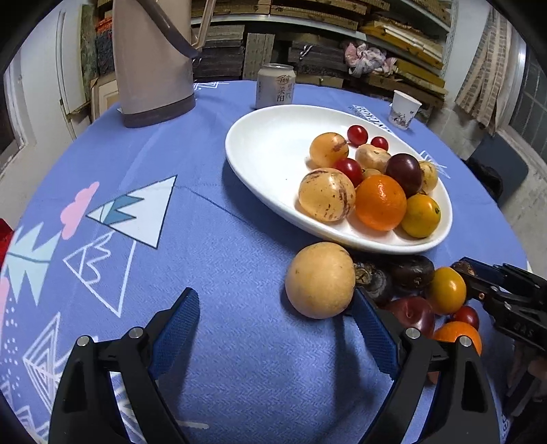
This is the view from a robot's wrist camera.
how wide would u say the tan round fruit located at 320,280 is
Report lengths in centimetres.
About 4.0 cm.
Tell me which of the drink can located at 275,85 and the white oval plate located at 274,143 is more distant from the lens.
The drink can.
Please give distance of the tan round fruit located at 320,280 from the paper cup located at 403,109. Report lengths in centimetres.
About 47.3 cm.
